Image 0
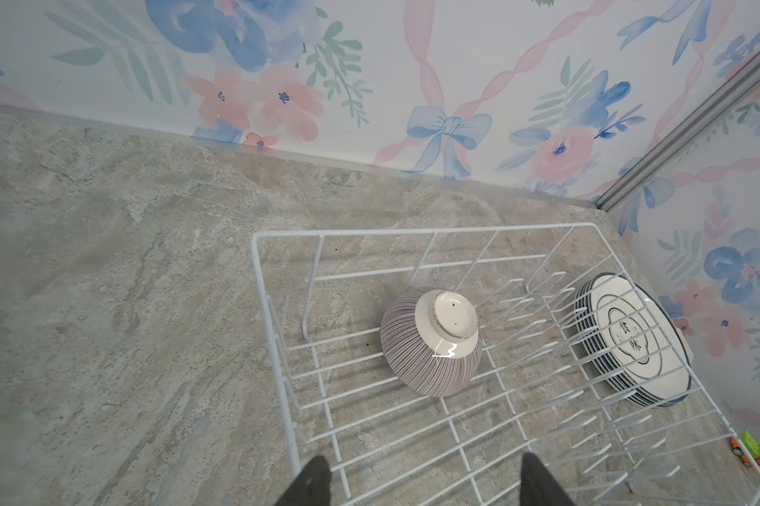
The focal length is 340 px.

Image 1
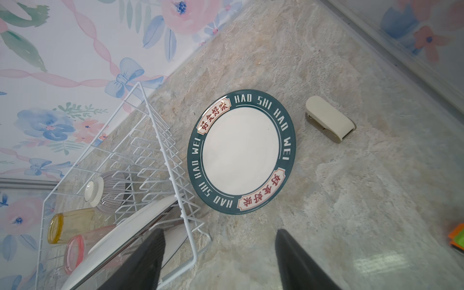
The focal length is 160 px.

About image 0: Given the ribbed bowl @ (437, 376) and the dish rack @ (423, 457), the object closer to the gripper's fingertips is the ribbed bowl.
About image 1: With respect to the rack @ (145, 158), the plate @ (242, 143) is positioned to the right in the frame.
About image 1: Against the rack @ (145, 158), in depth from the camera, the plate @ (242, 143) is closer.
